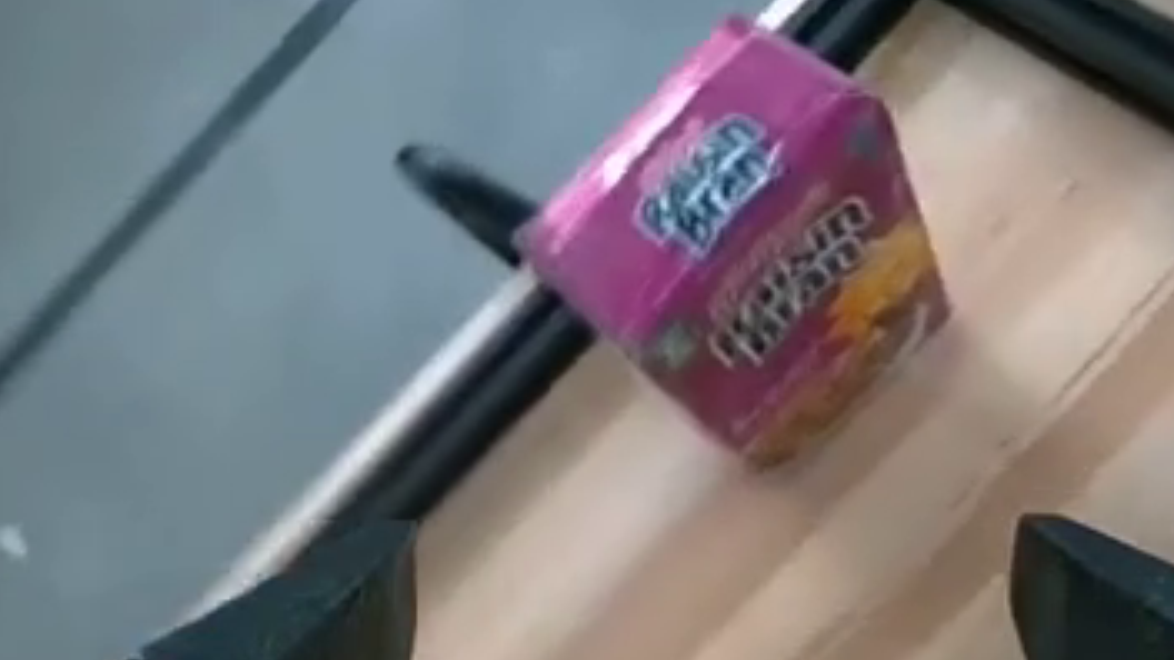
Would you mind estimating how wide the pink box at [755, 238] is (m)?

0.074 m

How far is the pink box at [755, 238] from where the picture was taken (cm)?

22.2 cm

